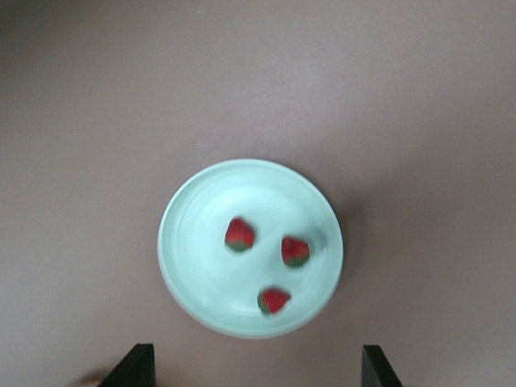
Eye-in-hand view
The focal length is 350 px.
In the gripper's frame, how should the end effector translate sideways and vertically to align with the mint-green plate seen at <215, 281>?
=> 65 millimeters left, 28 millimeters down.
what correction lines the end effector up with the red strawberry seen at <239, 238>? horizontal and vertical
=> 33 millimeters left, 25 millimeters up.
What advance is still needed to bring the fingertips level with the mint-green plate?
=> 233 millimeters.
